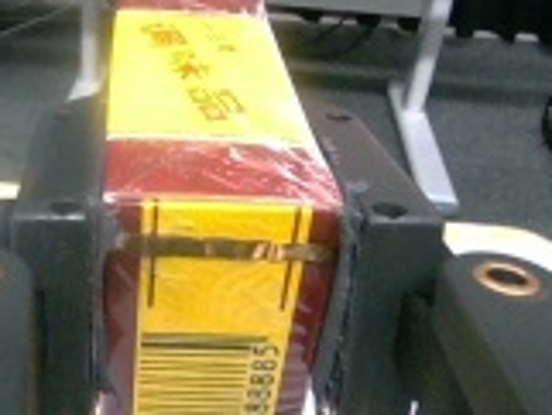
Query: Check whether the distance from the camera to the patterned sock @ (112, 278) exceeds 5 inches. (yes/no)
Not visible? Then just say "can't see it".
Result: can't see it
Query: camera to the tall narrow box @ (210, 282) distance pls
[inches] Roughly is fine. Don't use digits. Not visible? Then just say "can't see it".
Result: three inches
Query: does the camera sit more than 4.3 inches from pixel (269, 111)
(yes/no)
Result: no
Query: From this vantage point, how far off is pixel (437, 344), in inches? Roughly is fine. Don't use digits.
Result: three inches
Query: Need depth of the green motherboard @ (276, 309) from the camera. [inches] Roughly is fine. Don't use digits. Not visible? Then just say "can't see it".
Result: can't see it
